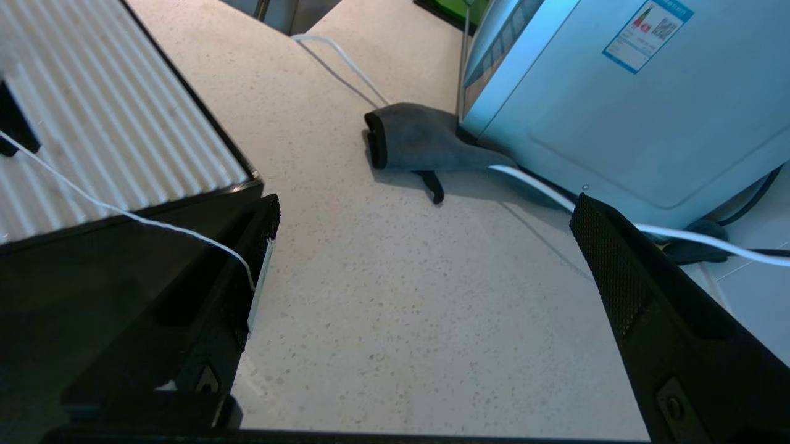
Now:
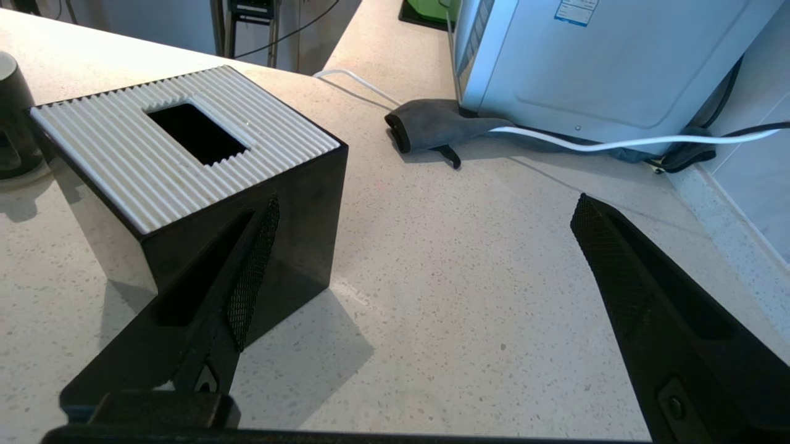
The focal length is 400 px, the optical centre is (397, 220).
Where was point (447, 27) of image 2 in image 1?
[464, 27]
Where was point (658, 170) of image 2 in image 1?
hidden
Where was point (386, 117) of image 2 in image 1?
[367, 115]
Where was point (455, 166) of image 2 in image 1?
[436, 201]
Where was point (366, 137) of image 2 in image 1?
[335, 134]
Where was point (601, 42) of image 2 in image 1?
[642, 97]
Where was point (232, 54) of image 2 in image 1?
out of view
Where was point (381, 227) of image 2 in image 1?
[317, 269]
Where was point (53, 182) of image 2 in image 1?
out of view
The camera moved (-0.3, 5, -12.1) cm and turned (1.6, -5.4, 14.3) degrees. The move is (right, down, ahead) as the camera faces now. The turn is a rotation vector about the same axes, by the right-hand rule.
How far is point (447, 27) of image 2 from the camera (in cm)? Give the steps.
Match in image 1: (464, 27)
Lens distortion: small
Corrected for the turn = (464, 27) rotated by (-1.6, 5.4, -14.3) degrees = (453, 23)
Shift in x = 453 - 447 = 6 px, too small to triangulate
Depth: about 95.9 cm
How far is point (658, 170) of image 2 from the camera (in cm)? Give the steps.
Match in image 1: hidden, so can't triangulate
Depth: about 65.7 cm
